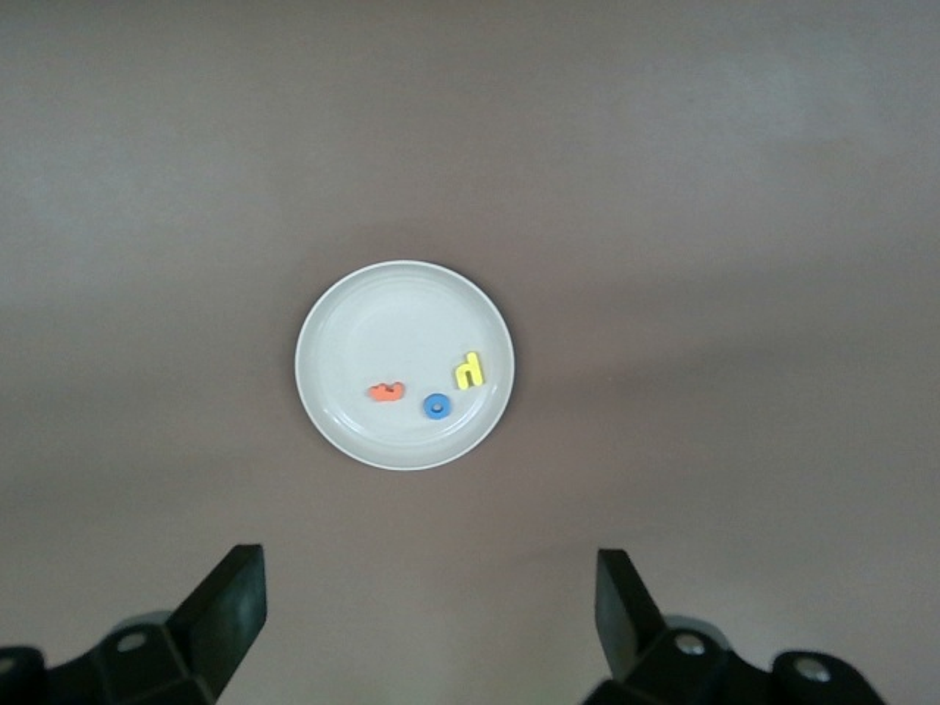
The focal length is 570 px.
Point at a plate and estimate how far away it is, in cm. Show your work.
Location: (403, 363)
Edges: (295, 364), (513, 364)
Apparent span = 513 - 295 = 218 px
Physical span: about 19.8 cm
Depth = focal length * physical span / apparent span = 570 * 19.8 / 218 = 51.8 cm
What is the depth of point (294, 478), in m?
0.560
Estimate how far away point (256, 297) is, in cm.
51.6
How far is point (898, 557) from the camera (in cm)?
64.0
